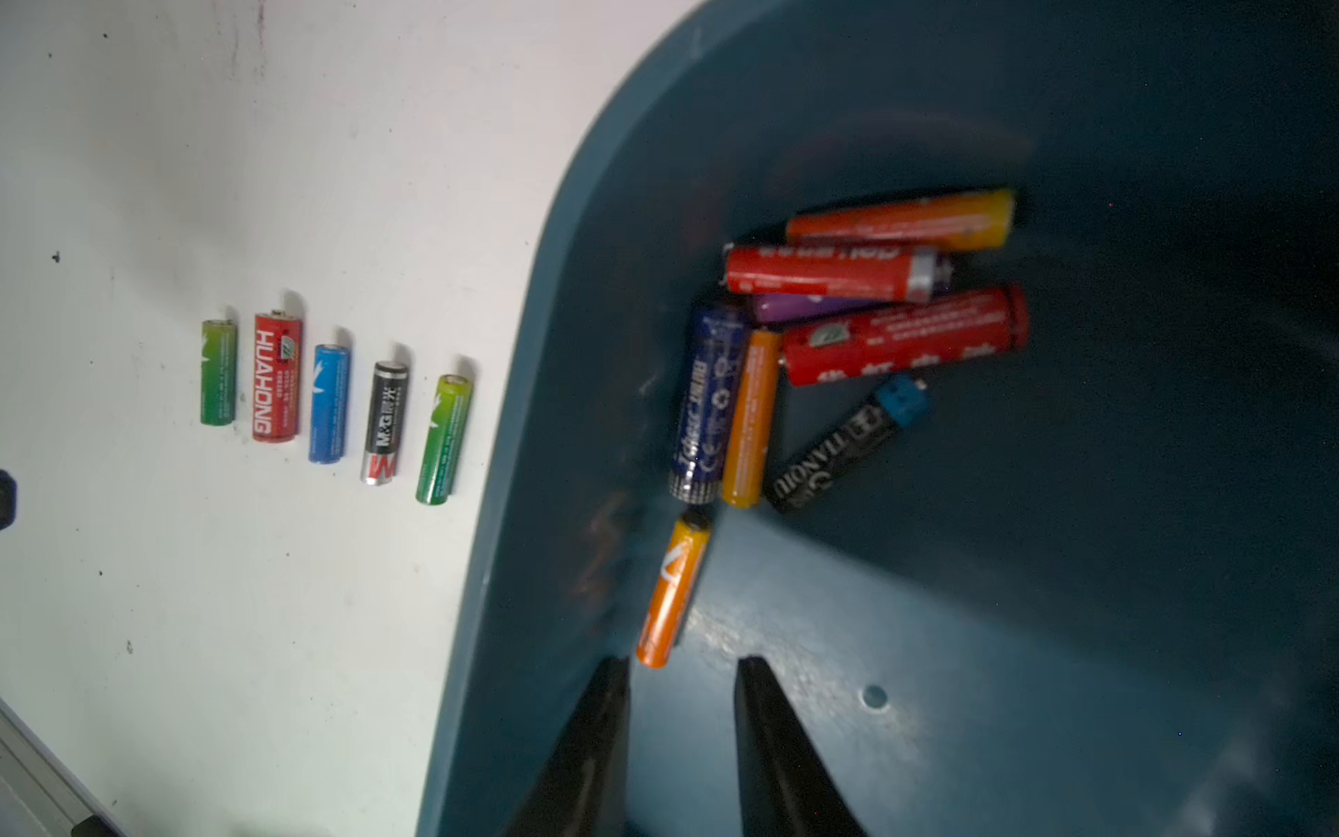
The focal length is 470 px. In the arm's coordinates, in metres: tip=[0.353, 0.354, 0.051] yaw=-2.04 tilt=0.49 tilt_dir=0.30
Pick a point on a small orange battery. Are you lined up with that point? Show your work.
Small orange battery: at (673, 591)
Where the gripper would land: (722, 593)
Gap right in the image: about -0.013 m
Gap up in the image: about 0.001 m
Image right, in the arm's axes = (cos(yaw), sin(yaw)) = (cos(-2.04), sin(-2.04)) = (-0.452, -0.892)
Image up, in the arm's axes = (-sin(yaw), cos(yaw)) = (0.892, -0.452)
Move = gap right * image right + gap up * image up = -0.013 * (-0.452, -0.892) + 0.001 * (0.892, -0.452) = (0.007, 0.011) m
New position = tip + move = (0.353, 0.354) + (0.007, 0.011) = (0.360, 0.365) m
Distance to move = sqrt(0.007^2 + 0.011^2) = 0.013 m
Lined up (within 0.02 m)? 0.013 < 0.02, so yes
